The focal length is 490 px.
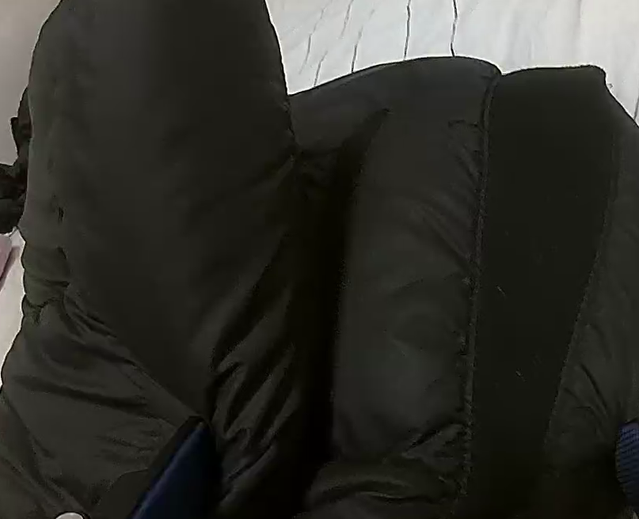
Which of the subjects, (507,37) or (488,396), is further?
(507,37)

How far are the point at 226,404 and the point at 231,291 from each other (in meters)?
0.027

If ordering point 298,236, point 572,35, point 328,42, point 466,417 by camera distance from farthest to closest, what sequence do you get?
point 328,42
point 572,35
point 298,236
point 466,417

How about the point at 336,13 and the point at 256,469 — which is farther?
the point at 336,13

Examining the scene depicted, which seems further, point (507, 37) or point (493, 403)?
point (507, 37)

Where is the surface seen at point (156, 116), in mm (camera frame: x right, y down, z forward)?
(-42, -35, 114)

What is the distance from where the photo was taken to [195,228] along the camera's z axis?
115 millimetres

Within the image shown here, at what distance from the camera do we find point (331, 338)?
0.126 m

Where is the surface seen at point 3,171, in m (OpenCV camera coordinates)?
(-0.674, -0.189, 0.855)

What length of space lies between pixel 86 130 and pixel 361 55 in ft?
1.311

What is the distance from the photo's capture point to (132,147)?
11.6 centimetres

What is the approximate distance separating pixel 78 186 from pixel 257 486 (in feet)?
0.302

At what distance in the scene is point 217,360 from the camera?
0.373ft

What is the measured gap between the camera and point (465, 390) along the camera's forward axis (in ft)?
0.342

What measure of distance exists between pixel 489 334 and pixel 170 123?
0.093 meters

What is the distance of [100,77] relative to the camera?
0.386 ft

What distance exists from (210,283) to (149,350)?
1.01 inches

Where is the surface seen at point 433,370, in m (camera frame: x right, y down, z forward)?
(0.026, 0.026, 0.108)

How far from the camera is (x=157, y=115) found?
11.4 cm

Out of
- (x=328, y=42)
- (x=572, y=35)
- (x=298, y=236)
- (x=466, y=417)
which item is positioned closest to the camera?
(x=466, y=417)

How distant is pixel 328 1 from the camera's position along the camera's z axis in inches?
24.30

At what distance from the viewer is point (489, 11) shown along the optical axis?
0.365 metres

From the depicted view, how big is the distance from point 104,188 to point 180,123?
0.090 ft
